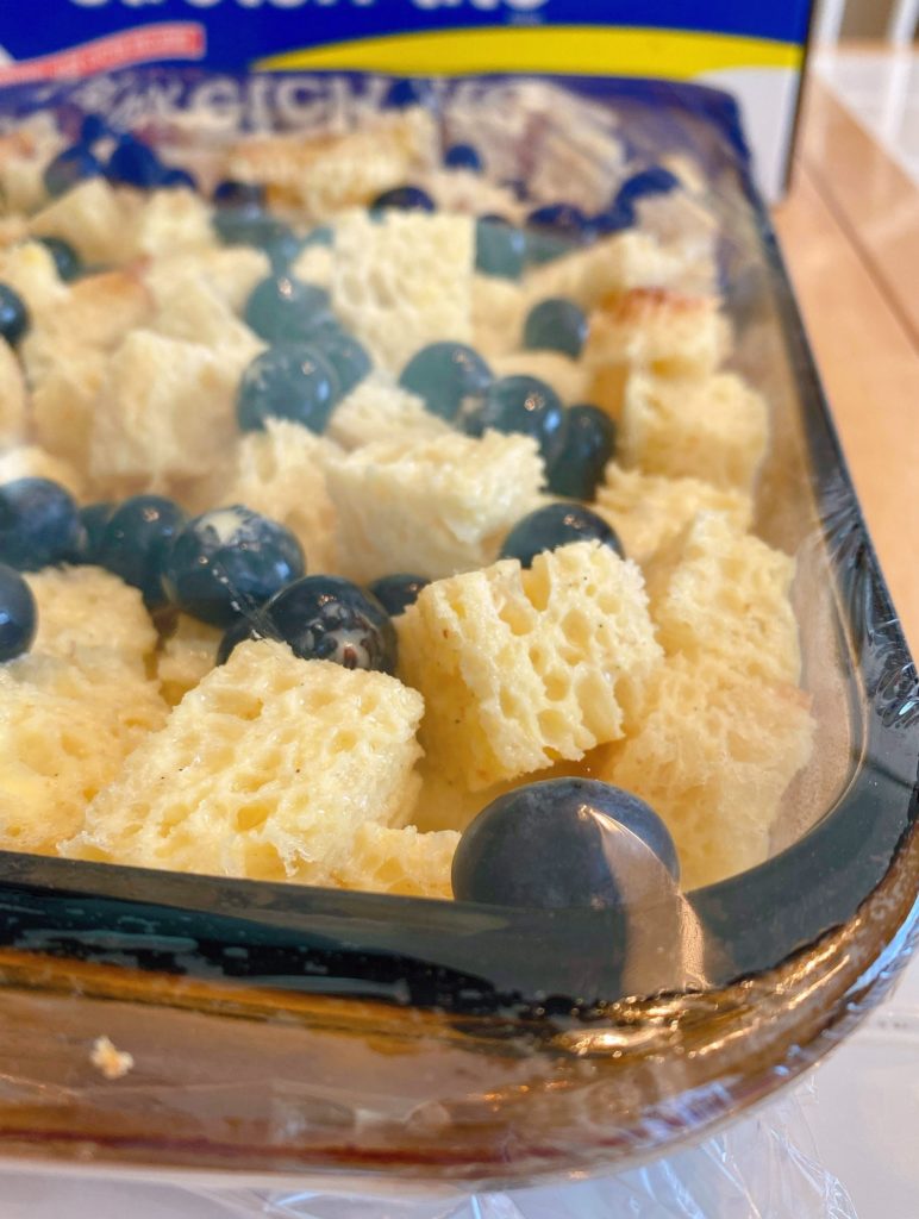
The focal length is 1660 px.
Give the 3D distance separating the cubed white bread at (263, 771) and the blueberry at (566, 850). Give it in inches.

Approximately 1.0 inches.

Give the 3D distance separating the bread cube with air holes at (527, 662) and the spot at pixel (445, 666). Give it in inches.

Approximately 0.3 inches.

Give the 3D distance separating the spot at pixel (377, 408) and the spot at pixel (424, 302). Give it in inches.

Approximately 1.0 inches.

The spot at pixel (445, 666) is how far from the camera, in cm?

14.1 centimetres.

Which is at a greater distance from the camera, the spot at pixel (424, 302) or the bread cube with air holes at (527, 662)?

The spot at pixel (424, 302) is the farther one.

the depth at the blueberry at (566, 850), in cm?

It's about 12.0 centimetres away.

